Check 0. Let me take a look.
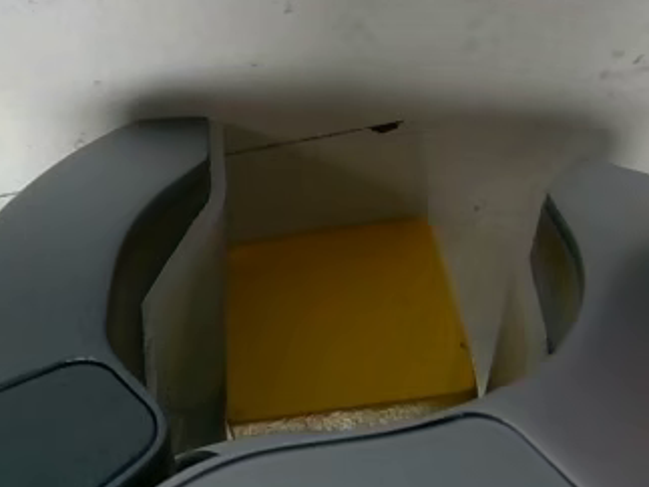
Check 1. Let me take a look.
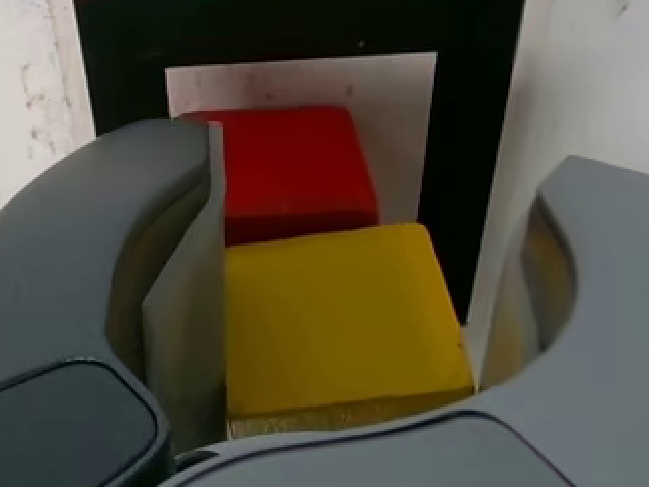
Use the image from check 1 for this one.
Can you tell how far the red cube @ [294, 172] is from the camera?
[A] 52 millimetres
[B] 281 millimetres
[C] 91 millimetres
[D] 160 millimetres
[D]
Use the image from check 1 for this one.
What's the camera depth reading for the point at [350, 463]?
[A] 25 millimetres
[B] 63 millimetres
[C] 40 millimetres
[B]
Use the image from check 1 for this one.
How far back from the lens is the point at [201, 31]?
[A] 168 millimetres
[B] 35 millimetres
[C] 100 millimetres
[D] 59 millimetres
[A]
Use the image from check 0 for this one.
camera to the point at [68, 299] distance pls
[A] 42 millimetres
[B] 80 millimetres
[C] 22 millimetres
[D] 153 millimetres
[B]
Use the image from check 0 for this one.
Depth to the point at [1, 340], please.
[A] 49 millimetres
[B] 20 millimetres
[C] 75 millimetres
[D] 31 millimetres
[C]
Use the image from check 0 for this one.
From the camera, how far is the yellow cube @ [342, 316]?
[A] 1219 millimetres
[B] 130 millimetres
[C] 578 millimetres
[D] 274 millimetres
[B]
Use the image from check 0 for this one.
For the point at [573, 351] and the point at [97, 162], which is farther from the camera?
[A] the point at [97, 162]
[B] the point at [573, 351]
[A]
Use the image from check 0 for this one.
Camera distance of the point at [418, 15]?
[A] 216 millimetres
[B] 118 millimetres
[B]
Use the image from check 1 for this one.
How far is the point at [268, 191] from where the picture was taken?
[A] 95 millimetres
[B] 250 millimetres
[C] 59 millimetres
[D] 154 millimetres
[D]
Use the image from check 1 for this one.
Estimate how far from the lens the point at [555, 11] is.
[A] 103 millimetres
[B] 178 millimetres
[B]
